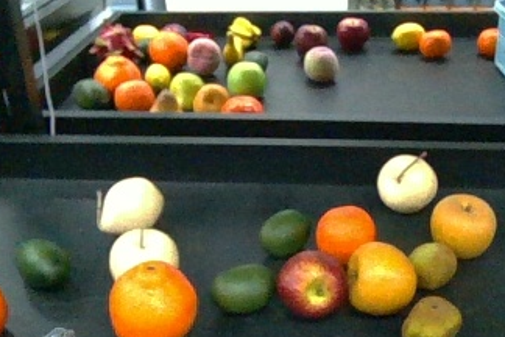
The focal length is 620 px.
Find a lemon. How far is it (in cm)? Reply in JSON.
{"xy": [409, 38], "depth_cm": 169.5}
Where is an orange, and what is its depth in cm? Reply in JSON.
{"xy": [346, 231], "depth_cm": 80.5}
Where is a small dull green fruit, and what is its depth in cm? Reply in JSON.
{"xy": [432, 262], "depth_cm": 77.6}
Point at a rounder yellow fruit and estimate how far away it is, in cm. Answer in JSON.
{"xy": [463, 225], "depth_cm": 83.2}
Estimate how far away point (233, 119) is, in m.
1.115
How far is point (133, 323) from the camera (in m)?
0.663
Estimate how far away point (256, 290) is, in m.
0.743
